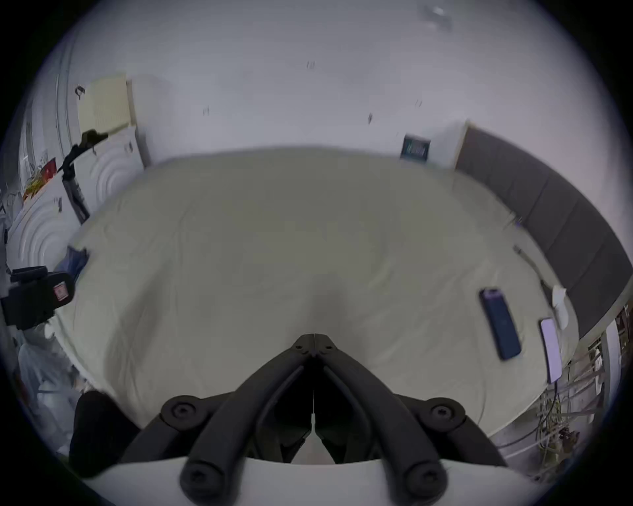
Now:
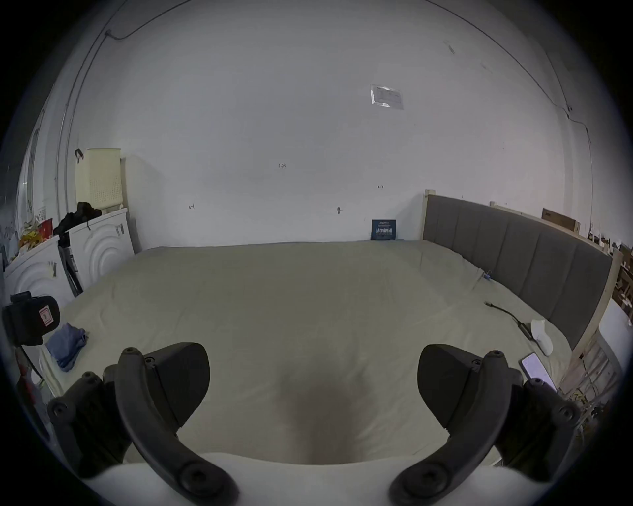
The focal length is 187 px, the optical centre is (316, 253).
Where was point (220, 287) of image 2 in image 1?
[233, 181]
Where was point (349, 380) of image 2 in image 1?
[374, 284]
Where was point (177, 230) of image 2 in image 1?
[190, 138]
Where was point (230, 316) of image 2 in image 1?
[241, 206]
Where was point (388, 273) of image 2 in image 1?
[419, 187]
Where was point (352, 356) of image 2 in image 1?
[379, 257]
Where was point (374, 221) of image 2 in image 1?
[407, 138]
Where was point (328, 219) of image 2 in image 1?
[357, 127]
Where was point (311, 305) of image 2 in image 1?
[334, 200]
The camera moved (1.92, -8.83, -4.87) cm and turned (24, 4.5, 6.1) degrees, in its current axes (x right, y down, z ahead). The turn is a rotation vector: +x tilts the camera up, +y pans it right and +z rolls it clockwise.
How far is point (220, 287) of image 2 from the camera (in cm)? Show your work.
Same point in image 1: (233, 181)
Lens distortion: too large to triangulate
Depth by eye: about 61.3 cm
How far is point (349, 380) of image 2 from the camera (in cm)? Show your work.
Same point in image 1: (374, 284)
Lens distortion: too large to triangulate
Depth by eye: about 30.2 cm
